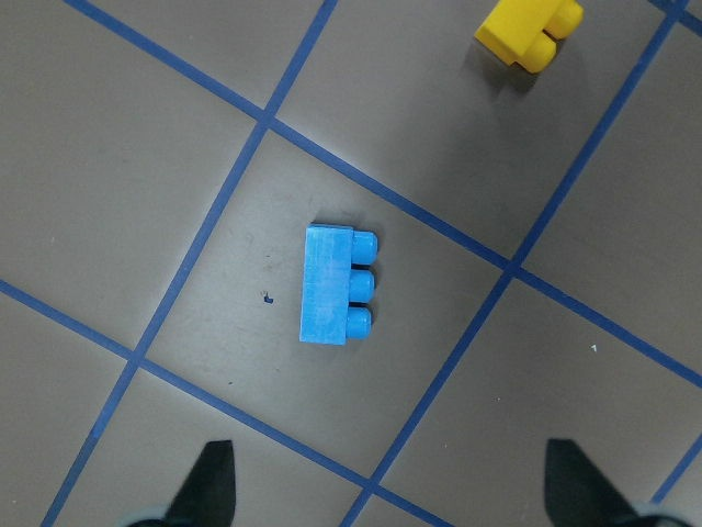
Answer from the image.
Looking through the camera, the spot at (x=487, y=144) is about 41 cm away.
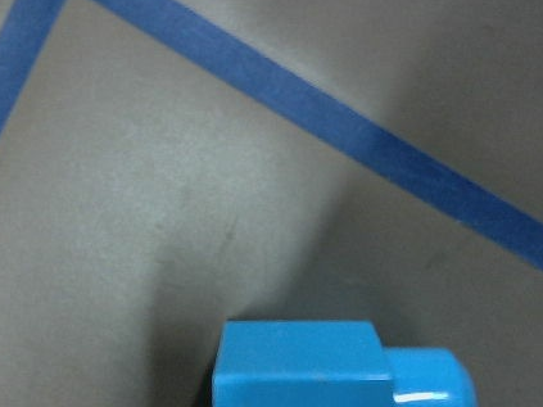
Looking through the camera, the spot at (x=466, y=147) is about 14 cm away.
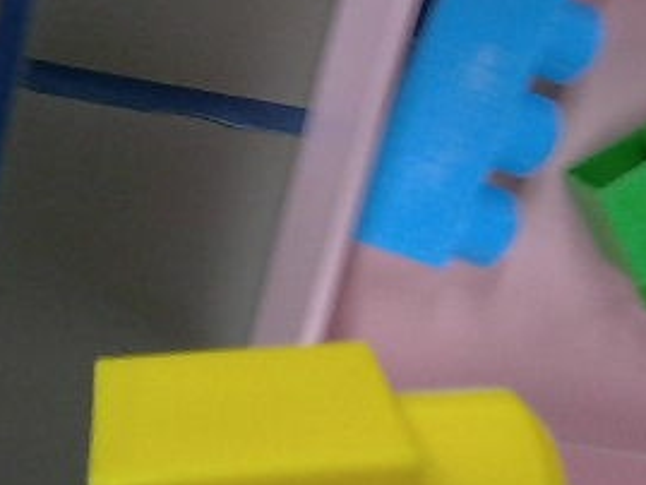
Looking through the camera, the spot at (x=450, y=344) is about 40 cm away.
